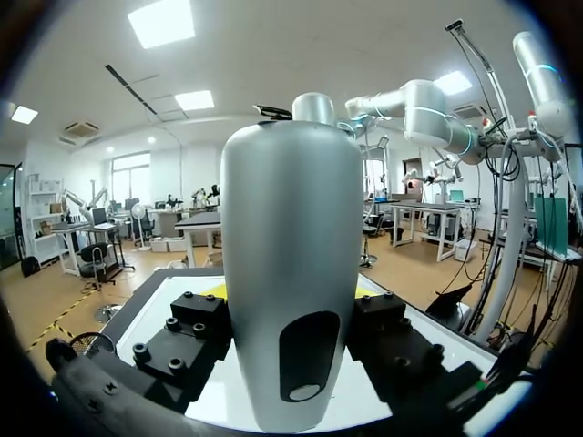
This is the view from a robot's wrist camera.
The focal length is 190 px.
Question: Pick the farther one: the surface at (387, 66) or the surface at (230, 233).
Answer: The surface at (387, 66)

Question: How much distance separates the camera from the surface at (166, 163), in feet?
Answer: 14.4 feet

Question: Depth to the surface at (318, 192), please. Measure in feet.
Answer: 0.2 feet

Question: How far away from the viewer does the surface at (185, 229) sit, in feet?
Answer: 4.9 feet

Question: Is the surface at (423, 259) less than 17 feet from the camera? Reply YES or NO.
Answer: YES

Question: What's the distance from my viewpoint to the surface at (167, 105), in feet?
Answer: 7.8 feet

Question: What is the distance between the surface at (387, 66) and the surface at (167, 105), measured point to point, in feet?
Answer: 11.2 feet

